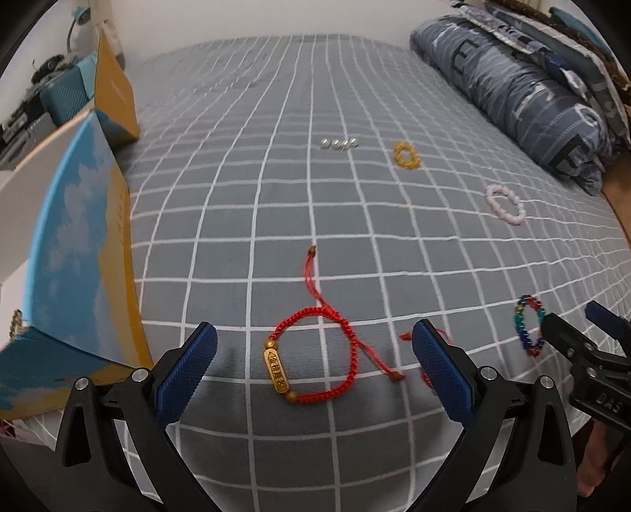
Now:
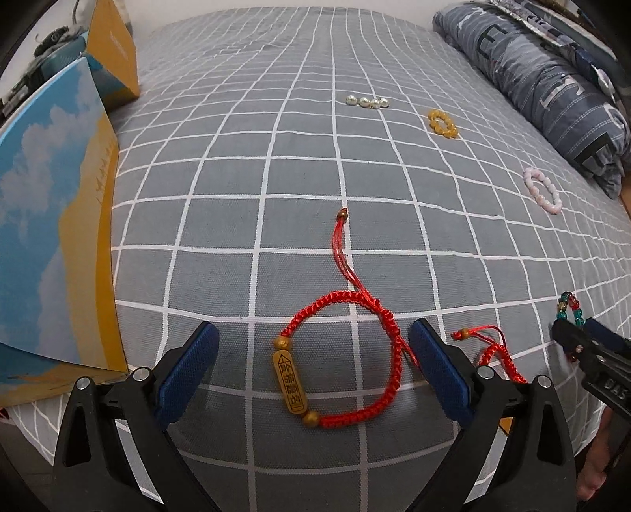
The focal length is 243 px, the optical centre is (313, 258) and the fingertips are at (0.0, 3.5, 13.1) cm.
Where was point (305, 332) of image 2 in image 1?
[286, 337]
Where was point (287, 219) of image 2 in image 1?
[271, 255]
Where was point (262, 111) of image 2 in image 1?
[249, 161]
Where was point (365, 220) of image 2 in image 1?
[330, 253]
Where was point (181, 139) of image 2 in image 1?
[184, 188]
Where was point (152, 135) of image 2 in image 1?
[157, 182]
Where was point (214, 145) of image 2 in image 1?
[212, 194]
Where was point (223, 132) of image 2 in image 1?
[218, 182]
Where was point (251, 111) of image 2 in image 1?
[239, 161]
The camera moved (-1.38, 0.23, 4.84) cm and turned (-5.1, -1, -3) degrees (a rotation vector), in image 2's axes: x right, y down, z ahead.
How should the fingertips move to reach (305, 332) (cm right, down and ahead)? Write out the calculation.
Match in image 1: (286, 337)
Lens distortion: small
Without the rotation = (286, 337) rotated by (5.1, 1, 3) degrees = (287, 312)
Disparity in y = 312 − 332 = -20 px
Pixels from centre = 312 − 258 = 54 px
Depth = (focal length × move down − pixels from centre × move ahead) ÷ disparity = (243 × 0.23 − 54 × 4.84) ÷ (-20) = (55.89 − 261.36) ÷ (-20) = -205.47 ÷ (-20) = 10.3 cm
Right of the camera = (x − centre x) × depth ÷ focal length = (305 − 313) × 10.3 ÷ 243 = -0.3 cm
Down from the camera = (y − centre y) × depth ÷ focal length = (332 − 258) × 10.3 ÷ 243 = 3.1 cm
From the fingertips = (right, down, depth) − fingertips = (-0.3, 3.1, 10.3) − (0.0, 3.5, 13.1) = (-0.3, -0.4, -2.8) cm
Would closing now pinch that exact spot? maybe
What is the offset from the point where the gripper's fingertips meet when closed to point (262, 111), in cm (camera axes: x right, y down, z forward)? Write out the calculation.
Match in image 1: (249, 161)
Lens distortion: too large to triangulate
Depth ≈ 19.8 cm
Right of the camera ≈ -5.0 cm
Down from the camera ≈ -14.1 cm
From the fingertips = (right, down, depth) − fingertips = (-5.0, -14.1, 19.8) − (0.0, 3.5, 13.1) = (-5.0, -17.6, 6.7) cm
Would closing now pinch that exact spot? no
